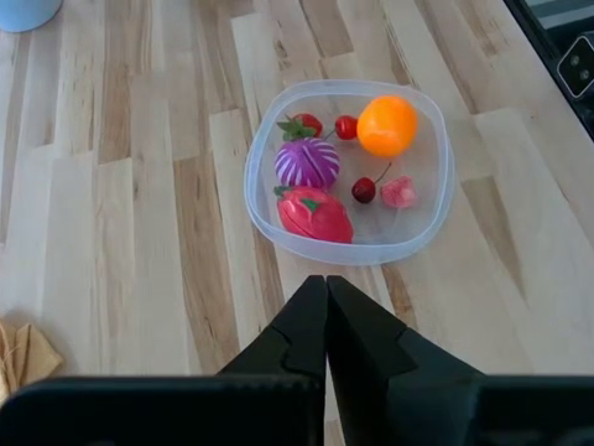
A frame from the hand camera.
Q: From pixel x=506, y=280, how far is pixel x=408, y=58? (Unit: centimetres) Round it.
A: 26 centimetres
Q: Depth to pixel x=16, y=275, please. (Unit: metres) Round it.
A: 0.38 metres
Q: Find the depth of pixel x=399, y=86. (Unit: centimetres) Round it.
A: 42 centimetres
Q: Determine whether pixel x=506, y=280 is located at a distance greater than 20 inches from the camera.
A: No
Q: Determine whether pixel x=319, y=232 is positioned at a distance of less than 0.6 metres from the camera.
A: Yes
